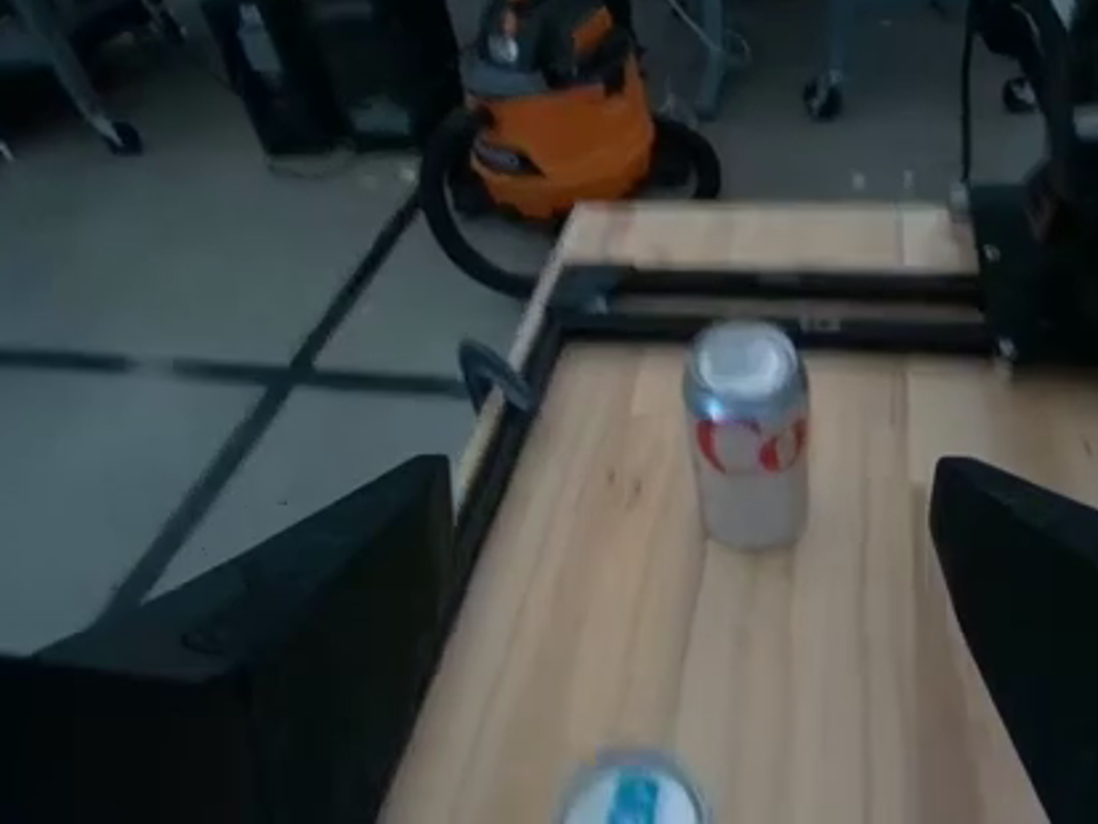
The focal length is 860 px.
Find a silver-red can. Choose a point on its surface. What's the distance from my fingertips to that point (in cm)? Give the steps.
Where the fingertips would meet: pixel (713, 505), depth: about 11.0 cm
Silver-red can: pixel (748, 431), depth: about 43.0 cm
Forward = object depth - fingertip depth = 43.0 - 11.0 = 32.0 cm
Right of the fingertips: about 4.7 cm
Down from the fingertips: about 2.0 cm
Total distance = sqrt(forward^2 + right^2 + down^2) = sqrt(32.0^2 + 4.7^2 + 2.0^2) = 32.4 cm
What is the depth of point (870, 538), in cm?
49.2
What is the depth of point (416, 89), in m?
2.794
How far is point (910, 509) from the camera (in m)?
0.502
